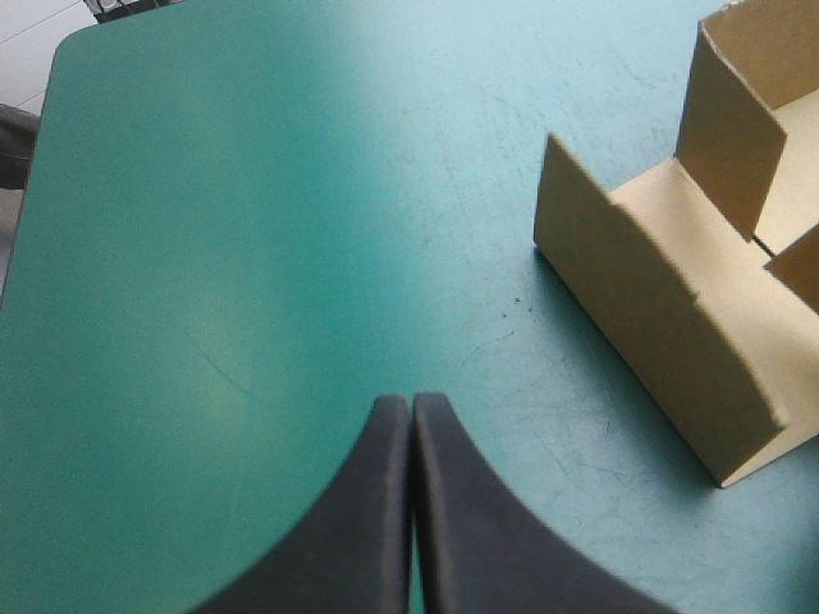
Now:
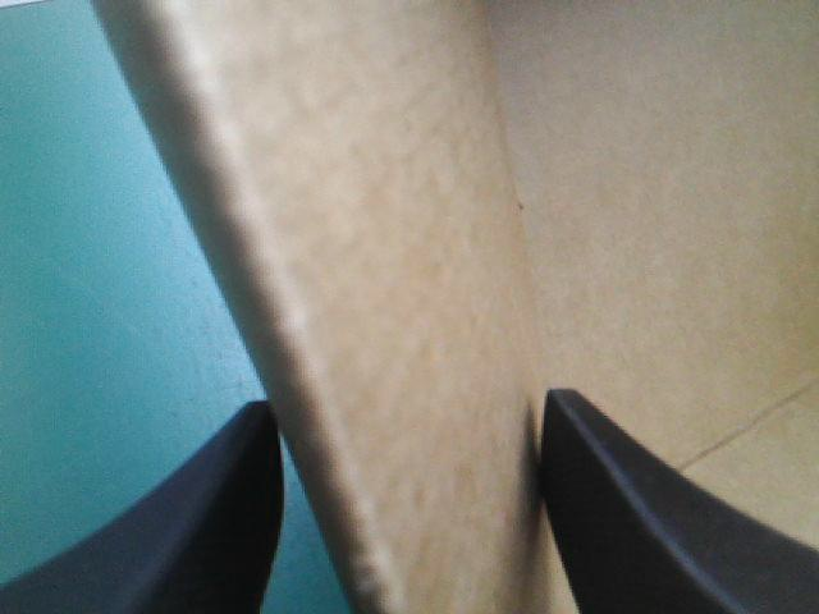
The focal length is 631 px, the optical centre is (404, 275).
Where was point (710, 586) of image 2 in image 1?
on the gripper
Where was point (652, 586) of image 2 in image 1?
on the gripper
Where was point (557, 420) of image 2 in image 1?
on the gripper
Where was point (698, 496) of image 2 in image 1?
on the gripper
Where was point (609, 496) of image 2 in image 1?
on the gripper
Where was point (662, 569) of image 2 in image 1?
on the gripper
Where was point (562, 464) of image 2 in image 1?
on the gripper
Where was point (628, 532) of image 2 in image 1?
on the gripper
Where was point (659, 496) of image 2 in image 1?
on the gripper
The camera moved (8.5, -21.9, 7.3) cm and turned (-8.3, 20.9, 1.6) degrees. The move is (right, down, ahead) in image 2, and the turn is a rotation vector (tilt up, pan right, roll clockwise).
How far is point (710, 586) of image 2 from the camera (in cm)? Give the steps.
Match in image 1: it moves with the camera, so can't triangulate
Estimated depth ~ 6.1 cm
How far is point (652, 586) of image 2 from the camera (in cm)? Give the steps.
Match in image 1: it moves with the camera, so can't triangulate
Estimated depth ~ 7.1 cm
